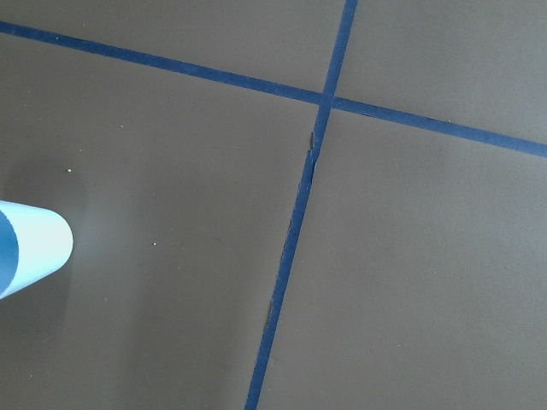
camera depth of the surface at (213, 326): 0.342 meters
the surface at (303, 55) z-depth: 0.338 meters
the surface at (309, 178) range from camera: 0.338 meters
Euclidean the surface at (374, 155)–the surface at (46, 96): 0.292 meters
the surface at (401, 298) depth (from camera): 0.334 meters
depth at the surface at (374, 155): 0.335 meters
